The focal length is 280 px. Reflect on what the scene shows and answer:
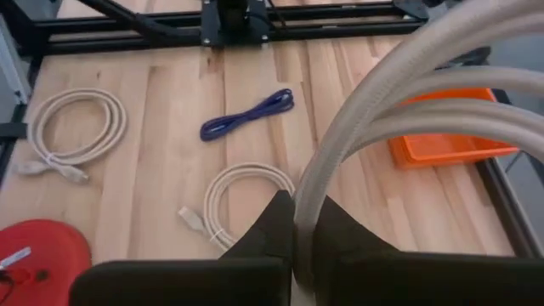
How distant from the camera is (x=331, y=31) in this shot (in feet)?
1.72

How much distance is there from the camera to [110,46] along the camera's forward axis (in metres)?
0.51

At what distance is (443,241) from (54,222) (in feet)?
1.72

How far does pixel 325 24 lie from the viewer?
20.90 inches

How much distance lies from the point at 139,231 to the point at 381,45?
0.53 metres

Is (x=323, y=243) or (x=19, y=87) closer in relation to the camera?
(x=323, y=243)

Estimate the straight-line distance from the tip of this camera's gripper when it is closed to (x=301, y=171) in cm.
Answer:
31.2

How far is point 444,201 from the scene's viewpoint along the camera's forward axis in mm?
402

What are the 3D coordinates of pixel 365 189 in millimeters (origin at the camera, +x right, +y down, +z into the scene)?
(141, 50, 408)

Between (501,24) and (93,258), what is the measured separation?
0.45m

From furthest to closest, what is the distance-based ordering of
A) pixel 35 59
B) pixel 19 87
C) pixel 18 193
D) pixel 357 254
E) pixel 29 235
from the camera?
pixel 35 59
pixel 19 87
pixel 18 193
pixel 29 235
pixel 357 254

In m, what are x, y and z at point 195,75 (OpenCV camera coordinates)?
(-0.134, -0.144, 0.494)

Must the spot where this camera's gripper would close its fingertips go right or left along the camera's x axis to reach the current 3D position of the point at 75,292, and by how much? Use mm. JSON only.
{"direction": "left", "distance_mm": 36}

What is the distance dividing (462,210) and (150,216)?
0.45m

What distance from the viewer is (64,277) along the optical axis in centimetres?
32.9

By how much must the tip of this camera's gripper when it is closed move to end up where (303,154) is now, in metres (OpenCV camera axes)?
(0.040, -0.020, 0.321)

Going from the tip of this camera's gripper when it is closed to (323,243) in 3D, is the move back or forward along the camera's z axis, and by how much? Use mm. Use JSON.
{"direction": "back", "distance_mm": 37}

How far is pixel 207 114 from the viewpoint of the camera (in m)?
0.46

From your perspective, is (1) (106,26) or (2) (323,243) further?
(1) (106,26)

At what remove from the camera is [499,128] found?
0.09 m

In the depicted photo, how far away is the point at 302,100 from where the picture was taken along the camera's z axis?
474 mm

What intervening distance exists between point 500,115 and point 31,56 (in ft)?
2.22

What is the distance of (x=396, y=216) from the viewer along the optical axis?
0.39m

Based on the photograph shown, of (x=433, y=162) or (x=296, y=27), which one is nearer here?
(x=433, y=162)

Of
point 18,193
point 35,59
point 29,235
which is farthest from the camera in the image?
point 35,59

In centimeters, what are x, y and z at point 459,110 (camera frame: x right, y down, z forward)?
(6.5, -1.6, 9.5)

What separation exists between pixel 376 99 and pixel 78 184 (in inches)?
18.01
